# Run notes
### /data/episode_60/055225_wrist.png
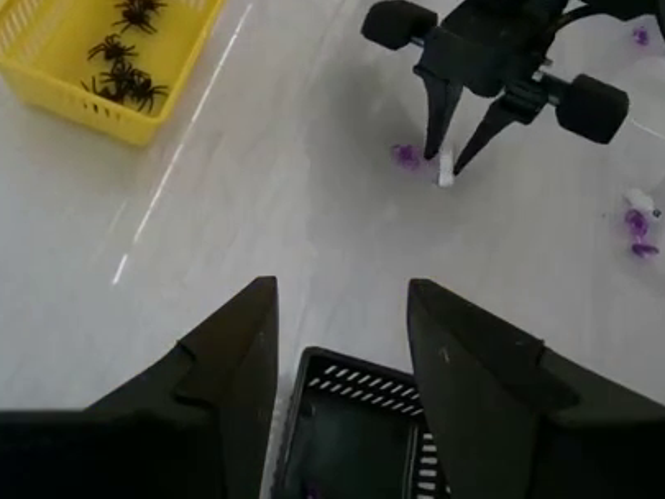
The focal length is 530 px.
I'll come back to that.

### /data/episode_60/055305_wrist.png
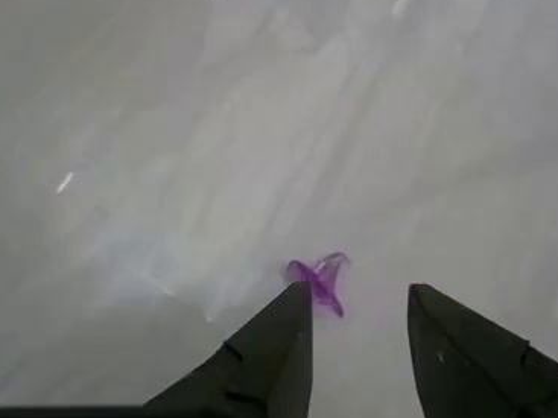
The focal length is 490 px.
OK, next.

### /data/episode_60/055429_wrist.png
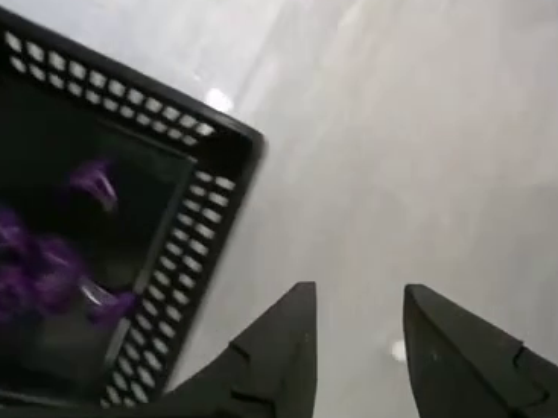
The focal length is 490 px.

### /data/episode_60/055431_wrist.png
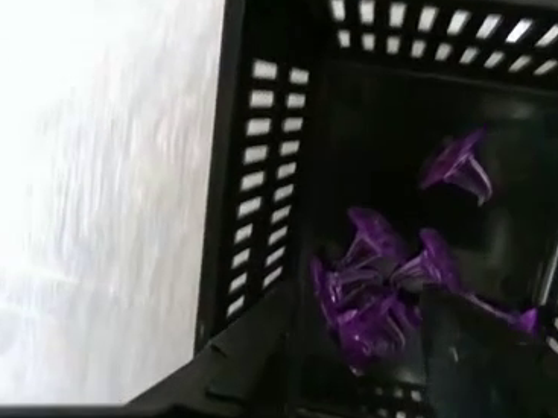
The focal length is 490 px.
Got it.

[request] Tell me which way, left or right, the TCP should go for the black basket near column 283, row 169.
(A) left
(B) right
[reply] (A)
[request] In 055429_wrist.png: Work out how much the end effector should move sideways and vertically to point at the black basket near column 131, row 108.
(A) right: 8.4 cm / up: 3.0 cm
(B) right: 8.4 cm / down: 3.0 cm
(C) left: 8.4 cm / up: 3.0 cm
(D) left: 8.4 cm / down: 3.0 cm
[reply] (C)
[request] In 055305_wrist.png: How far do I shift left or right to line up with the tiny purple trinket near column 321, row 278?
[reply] Left: 0.9 cm
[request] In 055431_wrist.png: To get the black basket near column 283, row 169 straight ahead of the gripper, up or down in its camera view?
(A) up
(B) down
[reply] (A)
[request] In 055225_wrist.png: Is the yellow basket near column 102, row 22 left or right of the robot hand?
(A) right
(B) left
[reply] (B)
